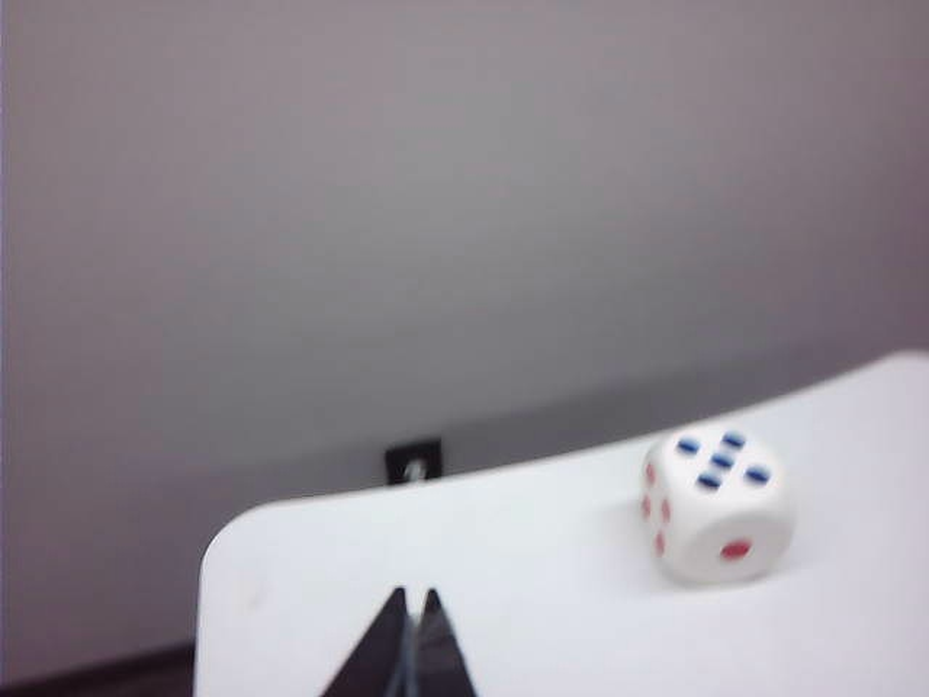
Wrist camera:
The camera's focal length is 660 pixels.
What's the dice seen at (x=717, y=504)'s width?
About 10 cm.

